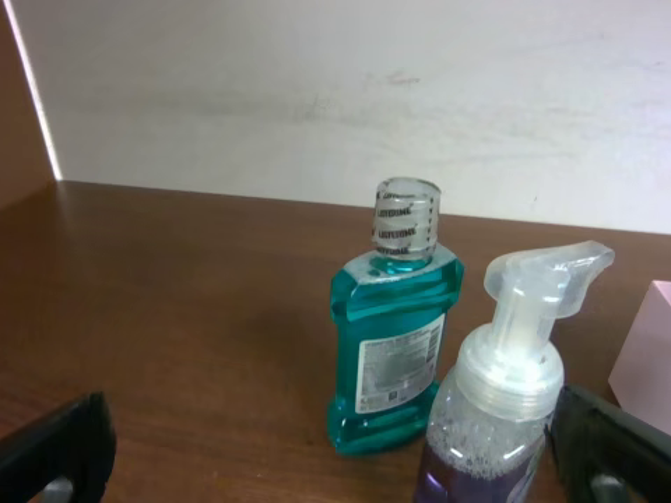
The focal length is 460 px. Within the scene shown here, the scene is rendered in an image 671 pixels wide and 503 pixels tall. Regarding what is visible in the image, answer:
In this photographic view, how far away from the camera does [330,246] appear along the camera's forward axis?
0.532m

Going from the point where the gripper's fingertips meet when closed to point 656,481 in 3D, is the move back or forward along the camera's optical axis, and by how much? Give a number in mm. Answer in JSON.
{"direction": "back", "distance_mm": 30}

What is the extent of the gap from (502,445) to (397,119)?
471 millimetres

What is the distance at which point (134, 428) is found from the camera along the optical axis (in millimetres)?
302

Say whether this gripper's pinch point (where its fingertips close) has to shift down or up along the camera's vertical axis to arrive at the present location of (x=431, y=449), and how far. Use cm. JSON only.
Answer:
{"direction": "down", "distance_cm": 4.9}

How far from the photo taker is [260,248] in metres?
0.530

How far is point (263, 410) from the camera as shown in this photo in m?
0.318

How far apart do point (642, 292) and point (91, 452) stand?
1.711 ft

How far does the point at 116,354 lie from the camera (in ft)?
1.205

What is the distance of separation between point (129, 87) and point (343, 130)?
302 mm

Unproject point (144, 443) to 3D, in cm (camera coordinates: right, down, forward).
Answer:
(-12.4, 12.5, 29.3)

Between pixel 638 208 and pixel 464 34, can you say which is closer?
pixel 464 34

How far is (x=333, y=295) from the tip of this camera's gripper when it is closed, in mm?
138

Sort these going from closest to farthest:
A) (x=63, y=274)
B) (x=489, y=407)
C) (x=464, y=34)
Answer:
1. (x=489, y=407)
2. (x=63, y=274)
3. (x=464, y=34)

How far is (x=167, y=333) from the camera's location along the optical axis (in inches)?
15.41

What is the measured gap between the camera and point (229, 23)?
0.561m

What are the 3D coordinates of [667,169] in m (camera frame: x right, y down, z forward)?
(0.403, -0.099, 0.544)

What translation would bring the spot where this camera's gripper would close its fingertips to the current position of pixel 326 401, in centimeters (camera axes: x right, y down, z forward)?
(-0.6, 7.4, 23.2)

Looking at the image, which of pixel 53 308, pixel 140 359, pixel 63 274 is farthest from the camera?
pixel 63 274

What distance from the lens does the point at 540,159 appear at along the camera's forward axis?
1.862 ft

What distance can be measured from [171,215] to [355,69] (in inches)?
11.93

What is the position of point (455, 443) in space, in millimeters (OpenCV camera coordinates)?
(48, 77, 180)

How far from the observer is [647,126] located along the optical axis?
1.729 feet

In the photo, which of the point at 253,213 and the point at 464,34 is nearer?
the point at 464,34

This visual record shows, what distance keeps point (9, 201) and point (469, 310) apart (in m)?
0.627
